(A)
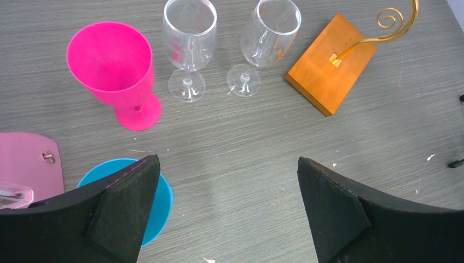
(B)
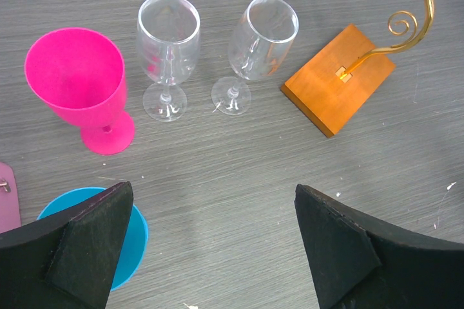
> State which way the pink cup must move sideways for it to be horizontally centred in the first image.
right
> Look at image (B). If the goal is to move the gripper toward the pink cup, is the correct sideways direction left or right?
left
